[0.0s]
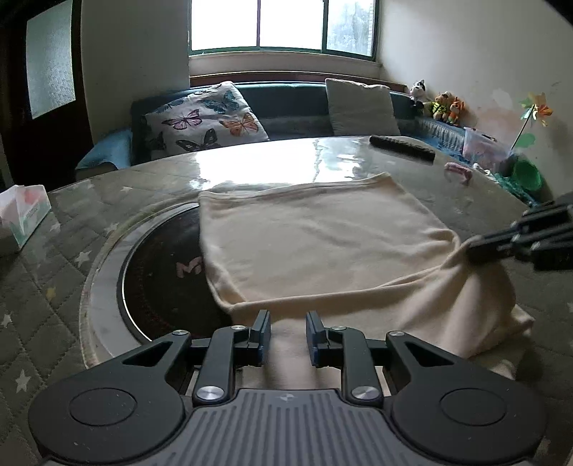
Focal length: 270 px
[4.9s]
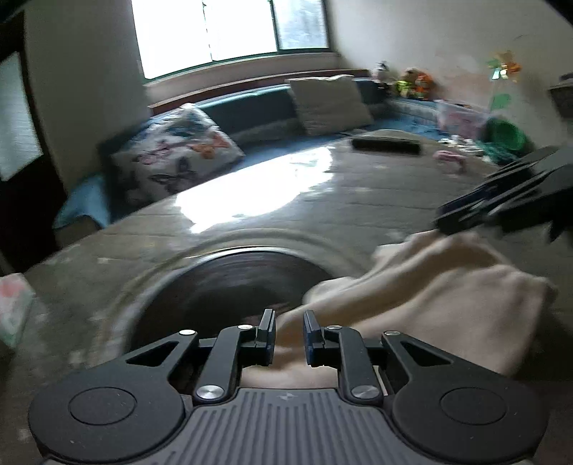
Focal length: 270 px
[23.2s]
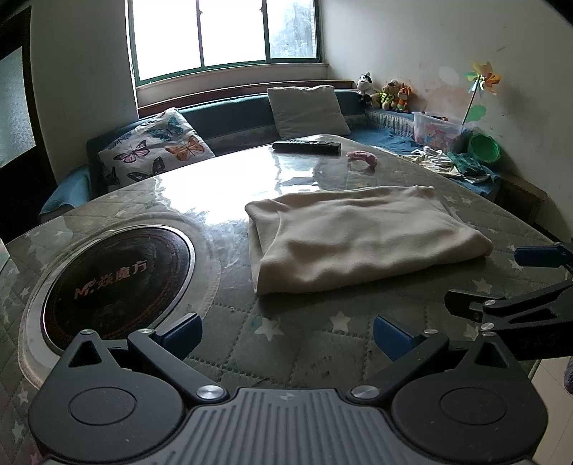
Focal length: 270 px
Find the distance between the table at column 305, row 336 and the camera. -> 214mm
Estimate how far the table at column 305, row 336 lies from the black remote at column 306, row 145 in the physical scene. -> 513mm
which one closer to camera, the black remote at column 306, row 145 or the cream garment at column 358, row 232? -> the cream garment
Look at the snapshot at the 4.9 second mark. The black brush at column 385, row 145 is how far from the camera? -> 533mm
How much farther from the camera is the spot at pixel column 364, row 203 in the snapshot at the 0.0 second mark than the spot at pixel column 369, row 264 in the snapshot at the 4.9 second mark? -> 77mm
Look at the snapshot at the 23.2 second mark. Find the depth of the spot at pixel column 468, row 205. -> 380mm
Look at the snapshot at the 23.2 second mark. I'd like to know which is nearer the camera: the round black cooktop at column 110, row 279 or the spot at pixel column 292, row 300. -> the spot at pixel column 292, row 300
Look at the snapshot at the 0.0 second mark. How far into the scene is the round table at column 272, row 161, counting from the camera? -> 460mm
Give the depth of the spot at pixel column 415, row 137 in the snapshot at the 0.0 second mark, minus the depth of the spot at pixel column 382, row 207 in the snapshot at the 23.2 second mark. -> 1627mm
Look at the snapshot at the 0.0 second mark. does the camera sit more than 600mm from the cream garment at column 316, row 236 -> nope
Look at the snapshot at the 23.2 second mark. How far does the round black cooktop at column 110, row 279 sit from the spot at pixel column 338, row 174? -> 418mm
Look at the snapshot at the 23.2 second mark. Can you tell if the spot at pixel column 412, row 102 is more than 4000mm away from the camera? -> nope
